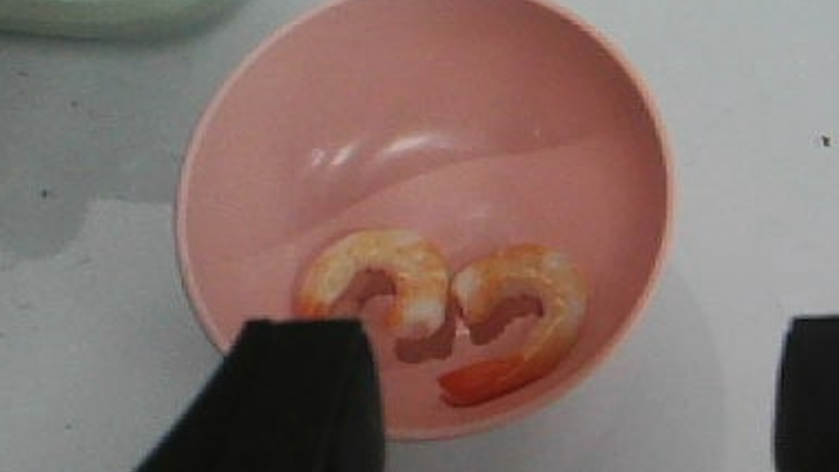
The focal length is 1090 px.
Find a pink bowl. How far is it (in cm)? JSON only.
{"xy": [454, 109], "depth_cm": 35.2}
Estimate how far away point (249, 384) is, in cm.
9.9
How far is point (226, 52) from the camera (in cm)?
38.5
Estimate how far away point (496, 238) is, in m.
0.34
